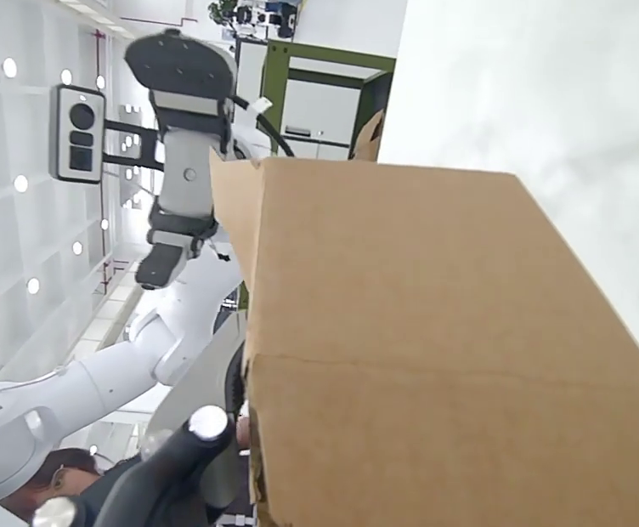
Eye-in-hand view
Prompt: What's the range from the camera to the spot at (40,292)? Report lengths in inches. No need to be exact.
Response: 213 in

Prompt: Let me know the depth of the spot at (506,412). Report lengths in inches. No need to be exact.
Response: 3 in

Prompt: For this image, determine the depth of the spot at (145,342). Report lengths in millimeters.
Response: 530 mm

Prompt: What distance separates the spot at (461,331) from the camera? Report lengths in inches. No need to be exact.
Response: 3 in

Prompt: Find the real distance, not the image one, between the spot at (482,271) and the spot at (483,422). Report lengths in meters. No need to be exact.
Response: 0.04 m

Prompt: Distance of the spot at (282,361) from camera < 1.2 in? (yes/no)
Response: No

